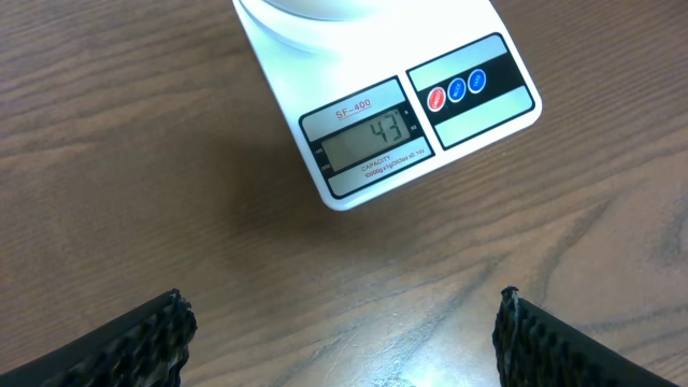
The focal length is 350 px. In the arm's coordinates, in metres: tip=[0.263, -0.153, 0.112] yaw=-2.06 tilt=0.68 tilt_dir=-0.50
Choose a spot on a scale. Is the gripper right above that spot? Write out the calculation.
Scale: pixel (400, 81)
Where the gripper would land: (344, 293)
Error right in the image ≈ 0.033 m
Error up in the image ≈ 0.127 m
Image right, in the arm's axes = (cos(yaw), sin(yaw)) = (cos(-2.06), sin(-2.06)) = (-0.470, -0.883)
Image up, in the arm's axes = (-sin(yaw), cos(yaw)) = (0.883, -0.470)
Move = error right * image right + error up * image up = 0.033 * (-0.470, -0.883) + 0.127 * (0.883, -0.470) = (0.097, -0.089) m
New position = tip + move = (0.263, -0.153) + (0.097, -0.089) = (0.360, -0.242) m
Distance to move = sqrt(0.097^2 + (-0.089)^2) = 0.132 m
Lined up (within 0.02 m)? 0.132 >= 0.02, so no
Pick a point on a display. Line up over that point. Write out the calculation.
Display: pixel (381, 132)
Where the gripper would land: (344, 293)
Error right in the image ≈ 0.021 m
Error up in the image ≈ 0.095 m
Image right, in the arm's axes = (cos(yaw), sin(yaw)) = (cos(-2.06), sin(-2.06)) = (-0.470, -0.883)
Image up, in the arm's axes = (-sin(yaw), cos(yaw)) = (0.883, -0.470)
Move = error right * image right + error up * image up = 0.021 * (-0.470, -0.883) + 0.095 * (0.883, -0.470) = (0.074, -0.063) m
New position = tip + move = (0.263, -0.153) + (0.074, -0.063) = (0.337, -0.216) m
Distance to move = sqrt(0.074^2 + (-0.063)^2) = 0.097 m
Lined up before moving (within 0.02 m)? 0.097 >= 0.02, so no
